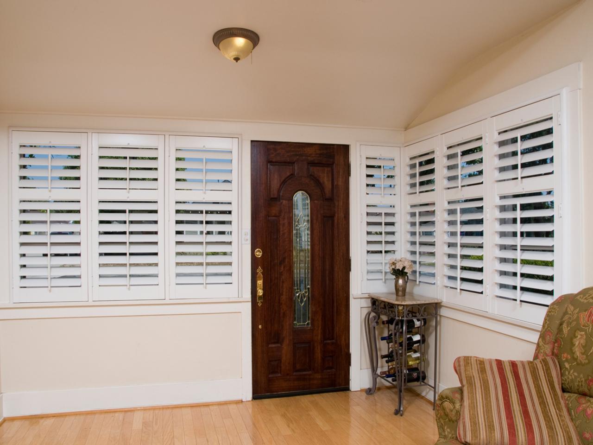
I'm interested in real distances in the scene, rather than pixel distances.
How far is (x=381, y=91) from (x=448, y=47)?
26.5 inches

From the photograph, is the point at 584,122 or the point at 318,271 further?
the point at 318,271

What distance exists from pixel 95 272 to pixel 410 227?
8.71 ft

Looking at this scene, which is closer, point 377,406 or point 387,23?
point 387,23

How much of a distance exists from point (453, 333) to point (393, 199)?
4.13 ft

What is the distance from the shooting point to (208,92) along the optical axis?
3.28m

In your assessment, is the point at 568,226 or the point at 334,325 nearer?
the point at 568,226

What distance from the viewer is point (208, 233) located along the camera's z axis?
3600 mm

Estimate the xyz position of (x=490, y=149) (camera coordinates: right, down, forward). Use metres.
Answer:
(1.29, -0.49, 2.89)

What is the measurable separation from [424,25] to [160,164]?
2207mm

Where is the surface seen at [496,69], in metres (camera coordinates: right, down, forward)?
(1.34, -1.02, 2.90)

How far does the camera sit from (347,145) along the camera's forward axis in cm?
392

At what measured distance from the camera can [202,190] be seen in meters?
3.57

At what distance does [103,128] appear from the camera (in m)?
3.45

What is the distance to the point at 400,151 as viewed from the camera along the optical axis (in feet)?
13.0

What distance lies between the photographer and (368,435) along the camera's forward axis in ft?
9.72

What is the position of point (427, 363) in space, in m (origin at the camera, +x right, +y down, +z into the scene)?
(1.10, 1.18, 3.63)

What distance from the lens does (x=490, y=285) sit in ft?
9.48

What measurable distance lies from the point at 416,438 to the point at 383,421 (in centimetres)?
34

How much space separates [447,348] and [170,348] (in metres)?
2.21

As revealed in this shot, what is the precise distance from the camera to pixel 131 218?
346 cm
